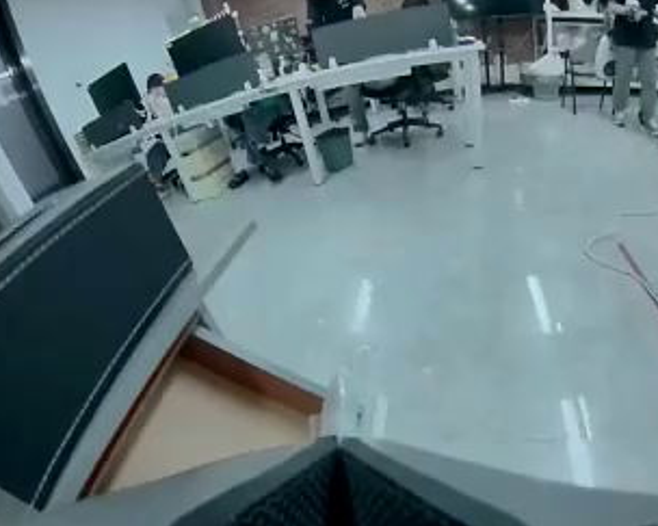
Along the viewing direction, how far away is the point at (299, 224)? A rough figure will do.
I'd say 2.0 meters.

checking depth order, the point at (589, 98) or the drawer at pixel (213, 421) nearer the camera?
The drawer at pixel (213, 421) is the nearer one.

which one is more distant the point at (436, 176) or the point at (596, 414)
That would be the point at (436, 176).

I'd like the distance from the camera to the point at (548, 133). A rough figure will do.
About 2.3 meters.

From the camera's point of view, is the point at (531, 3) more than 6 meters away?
No.

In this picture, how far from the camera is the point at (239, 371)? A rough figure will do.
The point at (239, 371) sits about 0.3 meters away.

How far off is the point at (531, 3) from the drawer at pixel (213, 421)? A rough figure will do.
Straight line: 5.1 meters.

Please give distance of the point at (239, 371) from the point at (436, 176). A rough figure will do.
It's about 2.1 meters.

